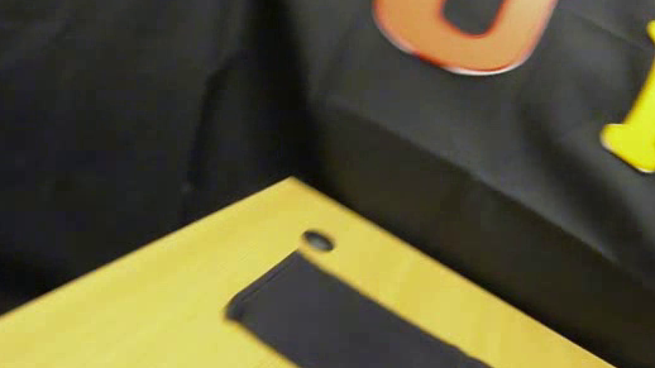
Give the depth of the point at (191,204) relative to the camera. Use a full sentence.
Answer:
Measured from the camera, the point at (191,204) is 0.864 metres away.
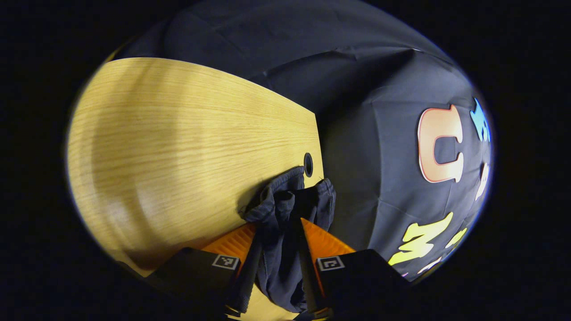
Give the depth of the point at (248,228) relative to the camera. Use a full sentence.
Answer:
Measured from the camera, the point at (248,228) is 0.114 metres away.
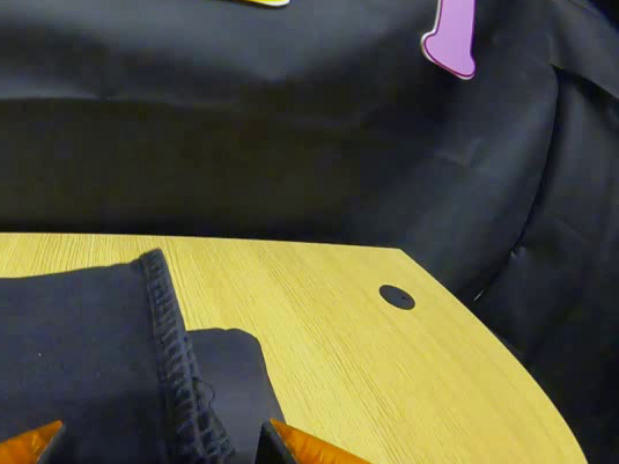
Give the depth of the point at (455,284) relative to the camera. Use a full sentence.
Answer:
Measured from the camera, the point at (455,284) is 0.874 metres away.
